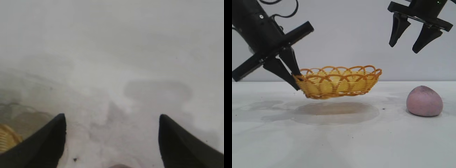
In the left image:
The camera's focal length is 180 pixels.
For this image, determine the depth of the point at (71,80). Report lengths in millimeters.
Maybe 300 millimeters.
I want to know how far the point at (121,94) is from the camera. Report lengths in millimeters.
275 millimeters from the camera.
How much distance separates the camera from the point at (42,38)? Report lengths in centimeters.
Depth: 32.8 centimeters.
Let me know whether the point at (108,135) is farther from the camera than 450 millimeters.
no
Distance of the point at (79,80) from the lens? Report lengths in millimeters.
Depth: 296 millimeters.
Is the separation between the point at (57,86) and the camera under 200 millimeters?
no
